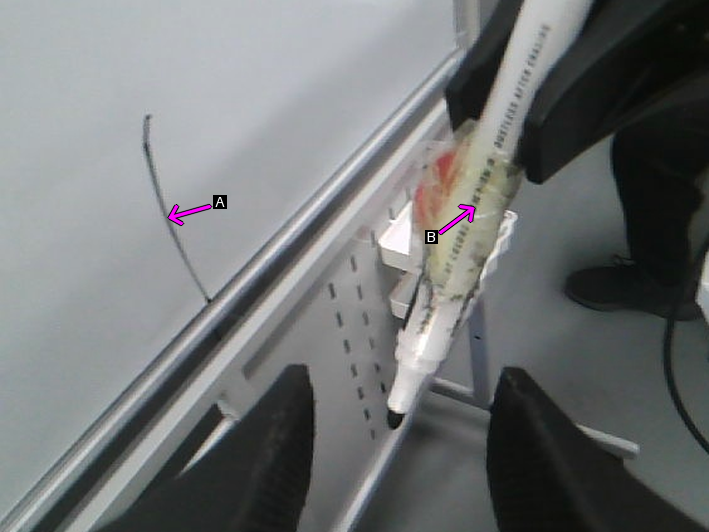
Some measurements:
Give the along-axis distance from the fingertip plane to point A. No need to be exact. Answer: About 0.27m, forward only.
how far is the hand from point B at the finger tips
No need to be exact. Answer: Close to 0.06m.
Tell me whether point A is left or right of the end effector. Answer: Left for point A.
